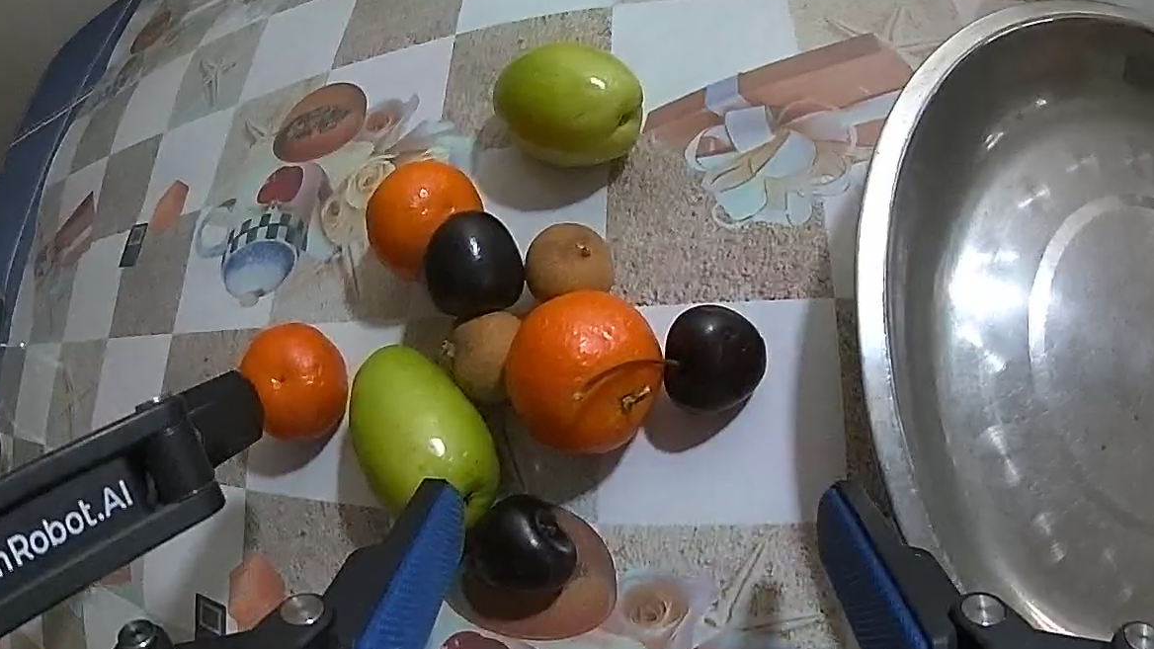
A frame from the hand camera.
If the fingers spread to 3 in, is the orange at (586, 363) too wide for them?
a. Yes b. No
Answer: b
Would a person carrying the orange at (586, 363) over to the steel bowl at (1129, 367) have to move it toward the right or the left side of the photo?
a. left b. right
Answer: b
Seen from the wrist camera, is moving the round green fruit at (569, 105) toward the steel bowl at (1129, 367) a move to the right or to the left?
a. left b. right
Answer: b
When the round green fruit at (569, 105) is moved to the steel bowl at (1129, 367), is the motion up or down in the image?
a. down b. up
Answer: a
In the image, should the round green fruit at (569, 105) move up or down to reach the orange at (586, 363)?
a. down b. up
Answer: a
